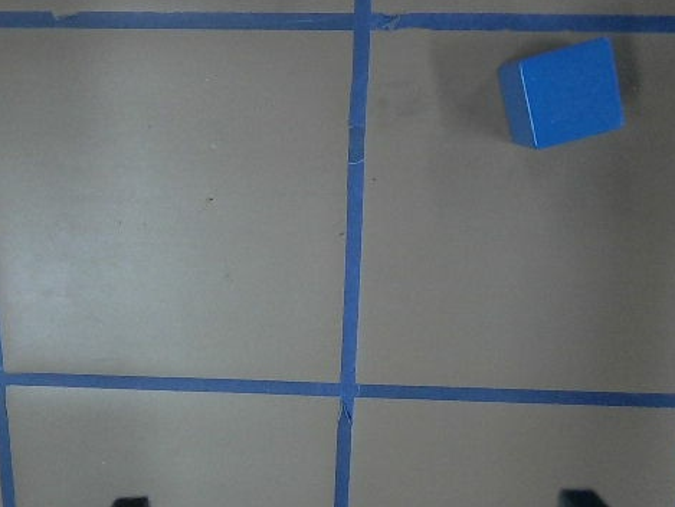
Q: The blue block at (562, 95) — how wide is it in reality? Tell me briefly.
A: The breadth of the blue block at (562, 95) is about 6.2 centimeters.
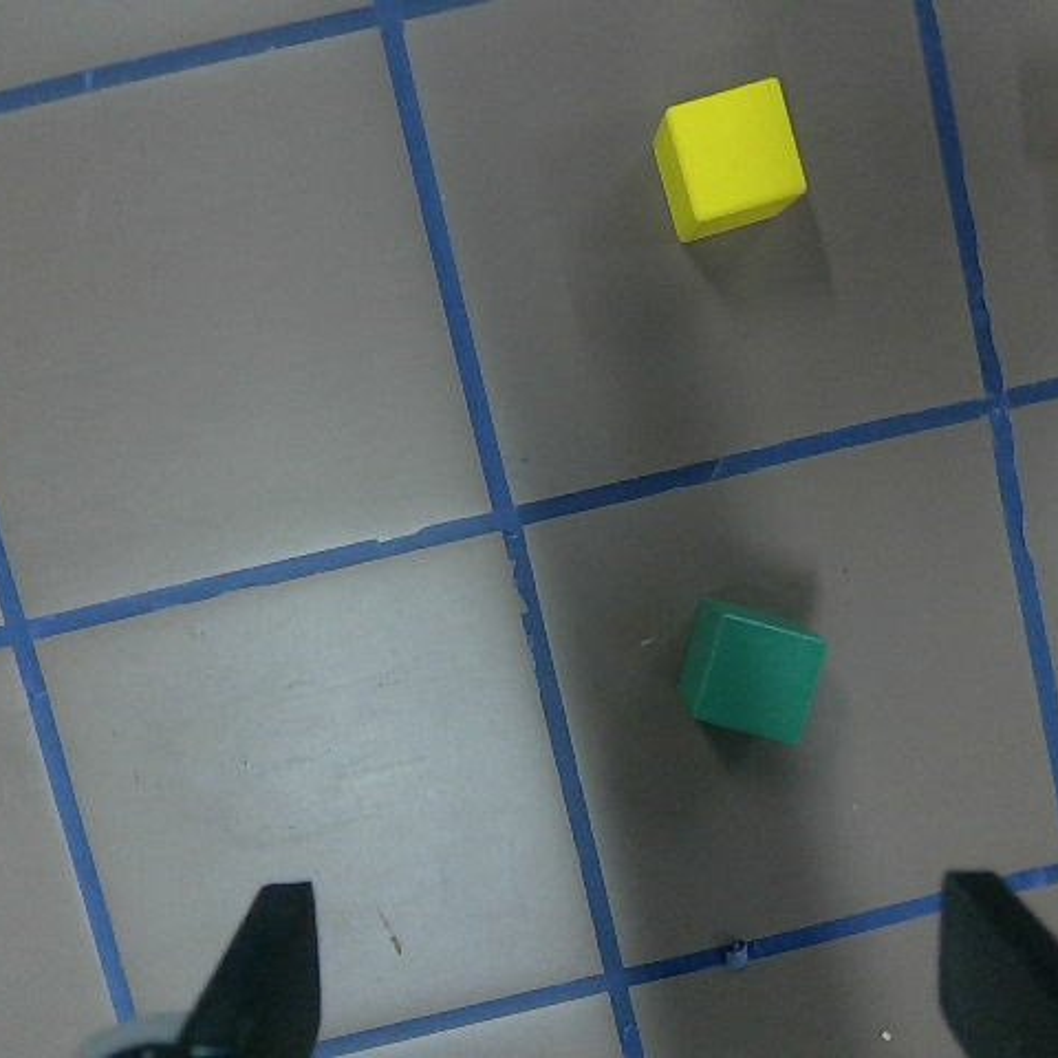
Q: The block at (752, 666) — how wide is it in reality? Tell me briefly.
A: The breadth of the block at (752, 666) is about 5.8 centimeters.
